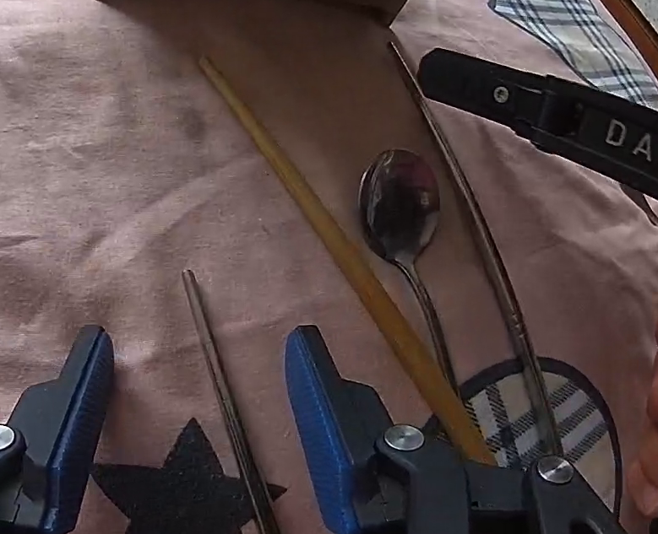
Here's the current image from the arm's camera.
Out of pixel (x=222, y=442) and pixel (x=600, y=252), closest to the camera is pixel (x=222, y=442).
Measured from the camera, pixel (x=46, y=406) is eighty-three millimetres away.
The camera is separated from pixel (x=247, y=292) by one hundred fifty-four millimetres.
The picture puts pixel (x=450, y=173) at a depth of two hundred sixteen millimetres.
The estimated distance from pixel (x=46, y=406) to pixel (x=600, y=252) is two hundred fifty-one millimetres.
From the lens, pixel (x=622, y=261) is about two hundred fifty millimetres away.
